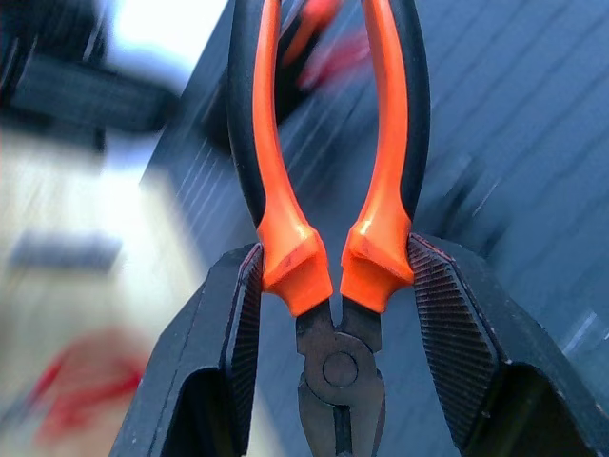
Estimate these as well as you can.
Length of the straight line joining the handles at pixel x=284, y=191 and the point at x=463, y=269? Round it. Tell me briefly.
It comes to 0.05 meters.

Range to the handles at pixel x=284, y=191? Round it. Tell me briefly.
Its depth is about 0.10 meters.

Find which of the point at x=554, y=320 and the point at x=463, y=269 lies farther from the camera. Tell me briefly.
The point at x=554, y=320 is the more distant one.

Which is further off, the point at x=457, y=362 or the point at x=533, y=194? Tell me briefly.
Probably the point at x=533, y=194.

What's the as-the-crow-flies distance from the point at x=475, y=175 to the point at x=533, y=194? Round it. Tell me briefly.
About 0.04 meters apart.

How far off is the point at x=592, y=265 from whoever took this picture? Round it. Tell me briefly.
Depth: 0.20 meters.

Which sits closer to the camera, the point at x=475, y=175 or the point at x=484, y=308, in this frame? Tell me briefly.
It's the point at x=484, y=308.

